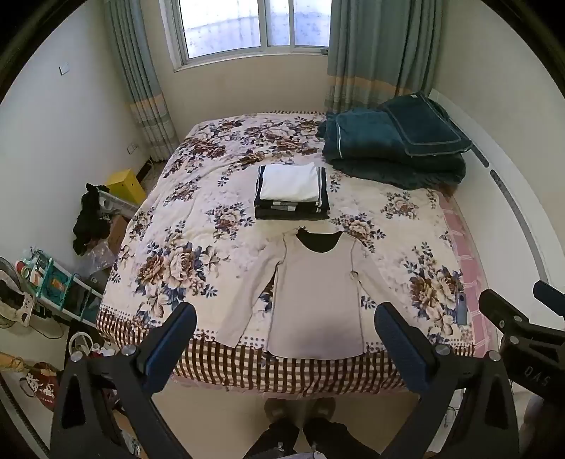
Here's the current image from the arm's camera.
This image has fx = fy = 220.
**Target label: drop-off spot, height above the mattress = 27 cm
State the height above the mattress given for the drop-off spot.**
The drop-off spot is 27 cm above the mattress.

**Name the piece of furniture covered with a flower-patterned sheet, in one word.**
Bed

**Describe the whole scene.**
A bedroom is seen from above, with clothing laid out on a bed and thick dark teal bedding piled at its far right corner. A window with grey-blue curtains is at the back, and assorted belongings are gathered along the left wall. Black robotic arms or grippers reach in from the bottom and right of the view.

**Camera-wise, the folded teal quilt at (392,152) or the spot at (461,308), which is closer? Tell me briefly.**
Going with the spot at (461,308).

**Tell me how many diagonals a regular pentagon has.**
A regular pentagon has five diagonals.

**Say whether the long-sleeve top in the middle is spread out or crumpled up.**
It is spread out flat.

